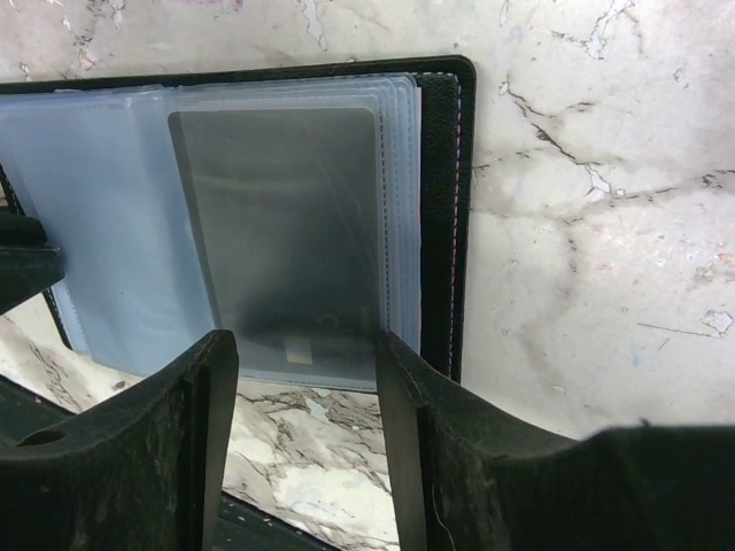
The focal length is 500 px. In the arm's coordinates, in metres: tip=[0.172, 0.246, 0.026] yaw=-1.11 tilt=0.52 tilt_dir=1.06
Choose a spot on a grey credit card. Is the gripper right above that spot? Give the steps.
Grey credit card: pixel (277, 165)
Going straight down, the gripper lands at: (313, 328)
Error right in the image ≈ -0.009 m
Error up in the image ≈ 0.050 m
Image right, in the arm's axes = (cos(yaw), sin(yaw)) = (cos(-1.11), sin(-1.11)) = (0.445, -0.896)
Image up, in the arm's axes = (-sin(yaw), cos(yaw)) = (0.896, 0.445)
Move = error right · image right + error up · image up = -0.009 · (0.445, -0.896) + 0.050 · (0.896, 0.445) = (0.041, 0.030) m
New position = tip + move = (0.172, 0.246) + (0.041, 0.030) = (0.213, 0.276) m
Distance to move = √(0.041² + 0.030²) = 0.051 m
Lined up (within 0.02 m)? 0.051 ≥ 0.02, so no
